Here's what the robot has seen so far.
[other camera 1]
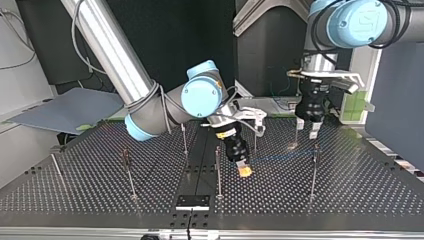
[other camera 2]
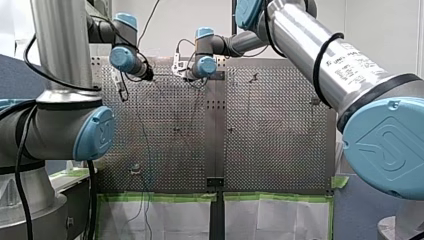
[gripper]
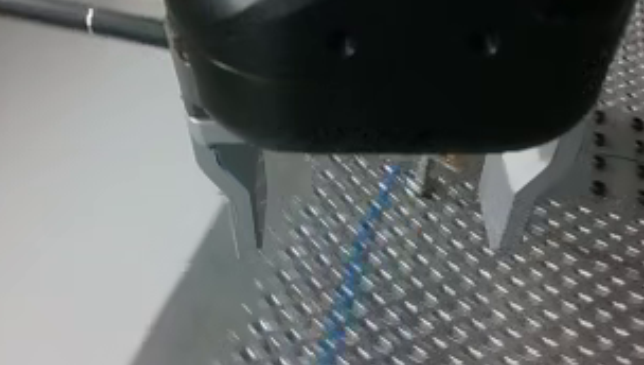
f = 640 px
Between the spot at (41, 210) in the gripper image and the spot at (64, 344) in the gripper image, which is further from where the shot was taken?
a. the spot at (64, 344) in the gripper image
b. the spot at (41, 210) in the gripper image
b
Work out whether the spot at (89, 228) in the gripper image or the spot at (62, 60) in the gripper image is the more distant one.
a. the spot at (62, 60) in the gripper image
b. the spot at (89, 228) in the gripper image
a
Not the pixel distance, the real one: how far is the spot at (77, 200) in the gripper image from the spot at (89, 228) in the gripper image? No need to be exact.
0.1 metres.
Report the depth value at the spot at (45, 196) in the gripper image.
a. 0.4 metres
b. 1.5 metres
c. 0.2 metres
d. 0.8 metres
b
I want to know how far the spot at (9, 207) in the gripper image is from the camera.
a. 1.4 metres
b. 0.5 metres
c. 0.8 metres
a
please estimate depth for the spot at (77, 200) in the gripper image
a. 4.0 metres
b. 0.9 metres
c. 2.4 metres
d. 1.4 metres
d
